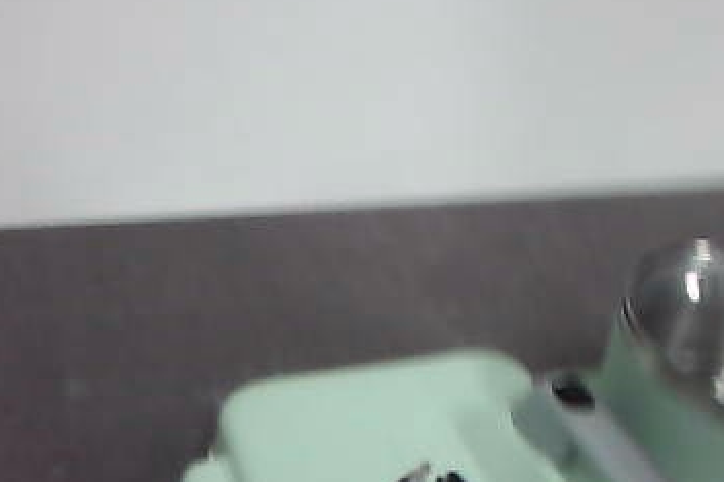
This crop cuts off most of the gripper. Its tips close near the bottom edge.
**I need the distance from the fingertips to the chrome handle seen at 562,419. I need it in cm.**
28.7 cm

